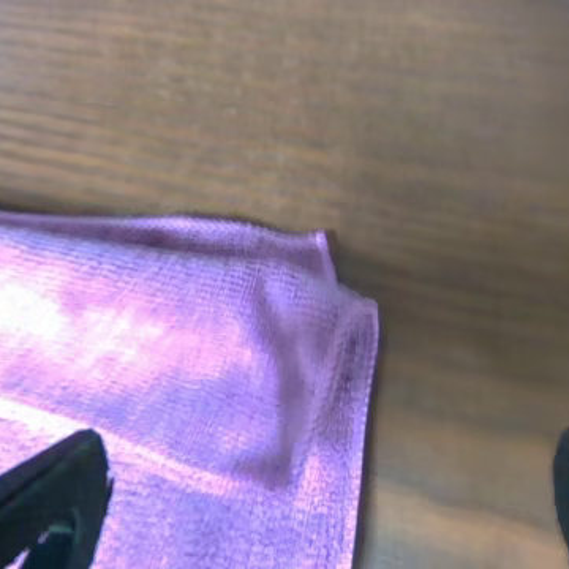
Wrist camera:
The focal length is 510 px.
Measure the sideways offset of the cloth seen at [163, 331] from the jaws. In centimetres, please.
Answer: 5.2 cm to the left
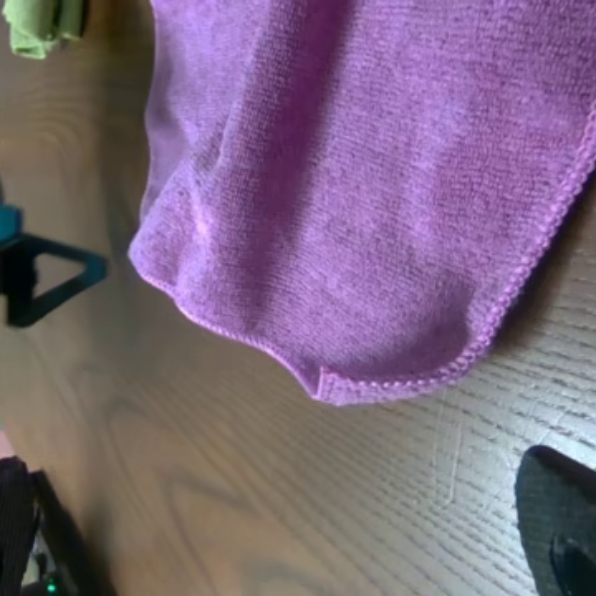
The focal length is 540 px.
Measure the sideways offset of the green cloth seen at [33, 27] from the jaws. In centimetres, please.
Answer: 17.4 cm to the left
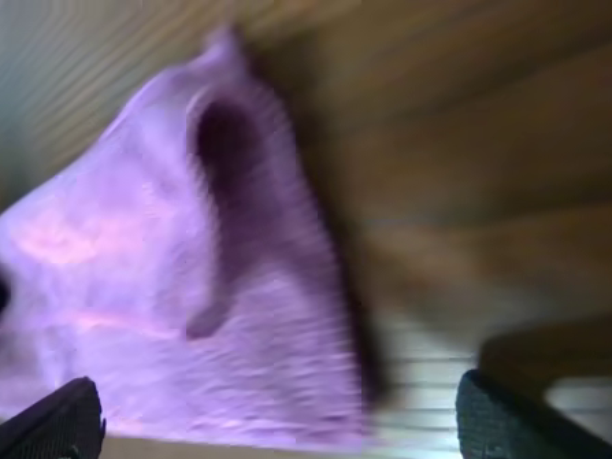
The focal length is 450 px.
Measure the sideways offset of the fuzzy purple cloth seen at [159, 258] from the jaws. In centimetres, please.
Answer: 3.8 cm to the left
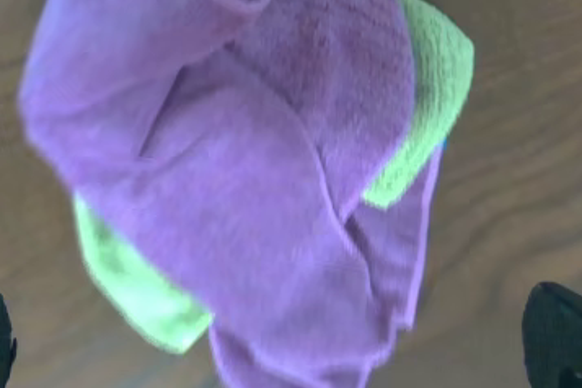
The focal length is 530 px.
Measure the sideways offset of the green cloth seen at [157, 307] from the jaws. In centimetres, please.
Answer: 4.7 cm to the left
